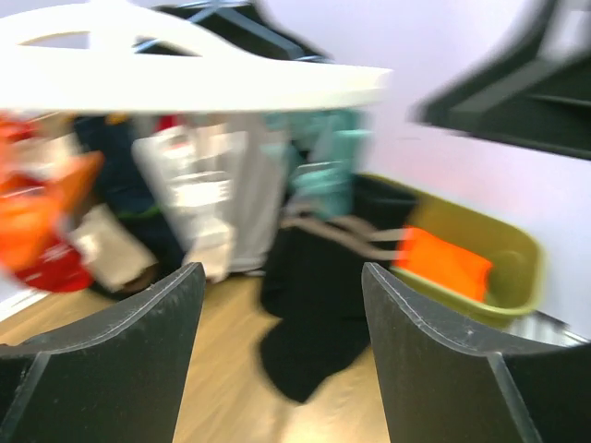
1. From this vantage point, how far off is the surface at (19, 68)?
10.4 cm
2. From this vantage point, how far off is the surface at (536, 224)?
64.7 cm
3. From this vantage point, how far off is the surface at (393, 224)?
25.9 cm
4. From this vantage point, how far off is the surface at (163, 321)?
10.6 cm
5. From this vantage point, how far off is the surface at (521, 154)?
61.6 cm
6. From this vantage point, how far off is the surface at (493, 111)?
17.0 cm
